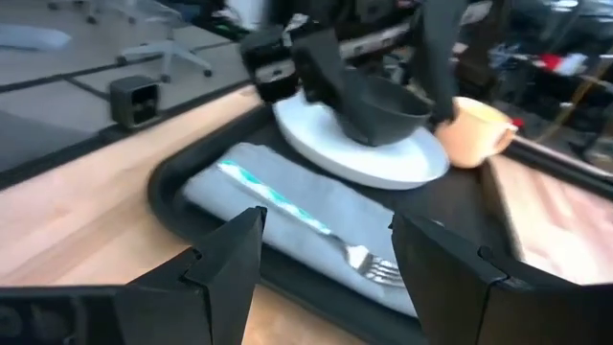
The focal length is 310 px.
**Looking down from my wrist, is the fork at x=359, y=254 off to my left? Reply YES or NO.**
NO

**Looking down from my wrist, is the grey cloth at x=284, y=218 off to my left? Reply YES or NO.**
YES

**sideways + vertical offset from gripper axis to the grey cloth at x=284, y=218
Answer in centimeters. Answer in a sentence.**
To line the gripper up with the grey cloth at x=284, y=218 in its own frame, it should move 2.8 centimeters left and 8.1 centimeters down.

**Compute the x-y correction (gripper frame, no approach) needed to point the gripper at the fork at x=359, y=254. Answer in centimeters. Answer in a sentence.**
Aligning the claw with the fork at x=359, y=254 in the end effector's frame takes 3.7 centimeters right and 10.9 centimeters down.

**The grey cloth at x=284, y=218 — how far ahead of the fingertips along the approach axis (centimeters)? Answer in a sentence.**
In the gripper's forward direction, the gap from the tips to the grey cloth at x=284, y=218 measures 14.4 centimeters.

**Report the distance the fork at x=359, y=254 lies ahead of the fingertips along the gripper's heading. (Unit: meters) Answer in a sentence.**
Along the gripper's pointing direction, the fork at x=359, y=254 lies ahead of the fingertips by 0.132 meters.

